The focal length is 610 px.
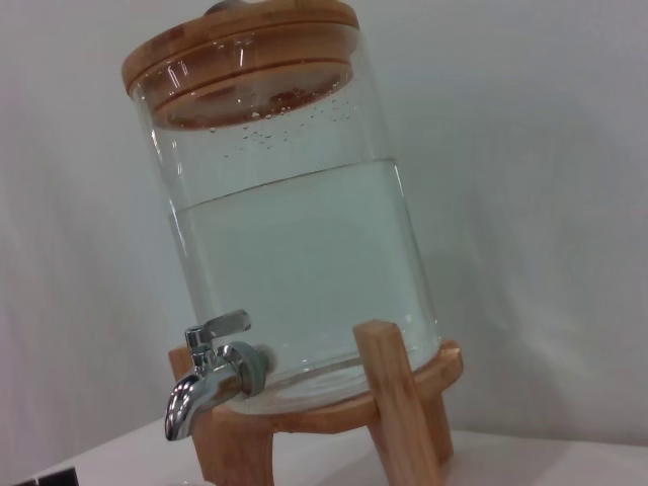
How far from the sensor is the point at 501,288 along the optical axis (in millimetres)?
476

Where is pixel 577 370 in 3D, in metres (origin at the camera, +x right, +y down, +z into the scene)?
(0.179, 0.090, 0.449)

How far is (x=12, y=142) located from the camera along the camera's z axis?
98.9 cm

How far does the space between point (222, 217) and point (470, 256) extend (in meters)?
0.224

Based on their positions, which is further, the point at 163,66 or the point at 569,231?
the point at 569,231

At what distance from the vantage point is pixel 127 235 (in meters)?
0.820

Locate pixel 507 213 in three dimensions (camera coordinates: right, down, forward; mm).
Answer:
(131, -24, 457)

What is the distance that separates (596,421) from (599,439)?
1.4 centimetres

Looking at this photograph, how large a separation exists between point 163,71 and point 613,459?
15.03 inches

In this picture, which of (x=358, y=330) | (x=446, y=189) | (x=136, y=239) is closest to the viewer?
(x=358, y=330)

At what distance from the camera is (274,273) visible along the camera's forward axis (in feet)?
1.131

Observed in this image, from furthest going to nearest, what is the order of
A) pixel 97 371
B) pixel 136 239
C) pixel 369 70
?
pixel 97 371, pixel 136 239, pixel 369 70

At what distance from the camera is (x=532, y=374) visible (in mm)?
476

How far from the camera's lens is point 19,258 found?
1056mm

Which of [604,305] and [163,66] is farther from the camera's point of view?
[604,305]

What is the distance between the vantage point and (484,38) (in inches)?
17.23

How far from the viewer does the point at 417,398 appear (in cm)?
31.1

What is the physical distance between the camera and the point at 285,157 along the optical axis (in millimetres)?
337

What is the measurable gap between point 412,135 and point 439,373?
21.7 cm

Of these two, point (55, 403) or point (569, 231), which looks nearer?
point (569, 231)

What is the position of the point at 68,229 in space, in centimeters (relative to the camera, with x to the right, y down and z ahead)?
(-38.8, -2.5, 91.2)

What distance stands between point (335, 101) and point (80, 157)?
61.8cm

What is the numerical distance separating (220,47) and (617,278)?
294 mm
